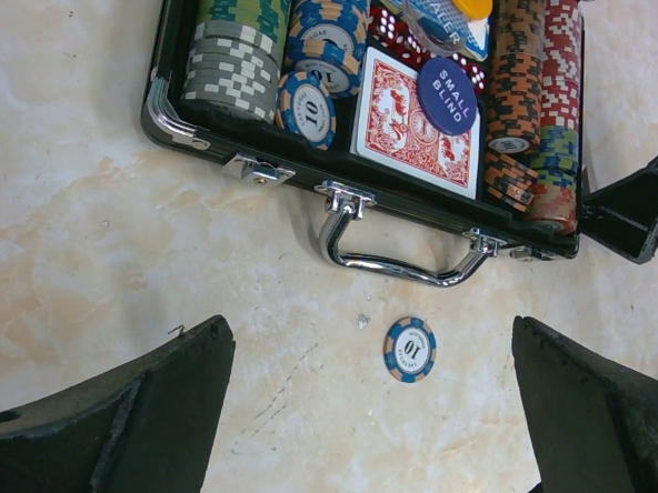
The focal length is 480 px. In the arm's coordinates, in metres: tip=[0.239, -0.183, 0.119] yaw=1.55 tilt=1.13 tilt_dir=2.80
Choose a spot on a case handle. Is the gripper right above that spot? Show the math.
Case handle: at (348, 200)
Where the gripper would land: (249, 334)
Error right in the image ≈ 0.036 m
Error up in the image ≈ 0.067 m
Image right, in the arm's axes = (cos(yaw), sin(yaw)) = (cos(1.55), sin(1.55)) = (0.021, 1.000)
Image up, in the arm's axes = (-sin(yaw), cos(yaw)) = (-1.000, 0.021)
Move = error right × image right + error up × image up = 0.036 × (0.021, 1.000) + 0.067 × (-1.000, 0.021) = (-0.066, 0.037) m
New position = tip + move = (0.239, -0.183) + (-0.066, 0.037) = (0.173, -0.146) m
Length of the move = √((-0.066)² + 0.037²) = 0.076 m
Lined up (within 0.02 m)? 0.076 ≥ 0.02, so no
